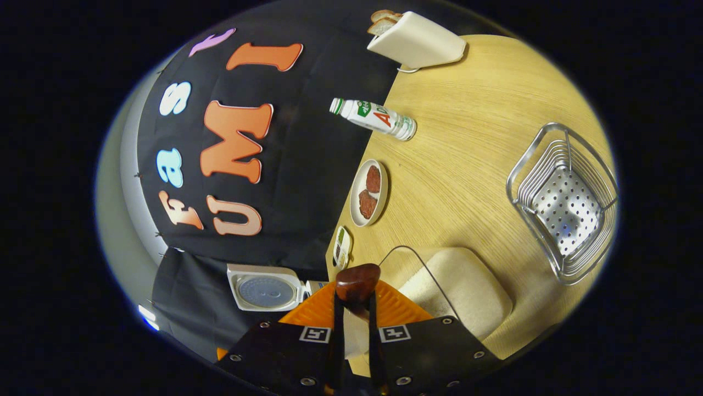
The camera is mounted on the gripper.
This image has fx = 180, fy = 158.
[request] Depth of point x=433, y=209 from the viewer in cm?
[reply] Approximately 27.9 cm
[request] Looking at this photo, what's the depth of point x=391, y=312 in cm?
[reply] Approximately 8.6 cm
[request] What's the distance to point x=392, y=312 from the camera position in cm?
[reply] Approximately 8.6 cm
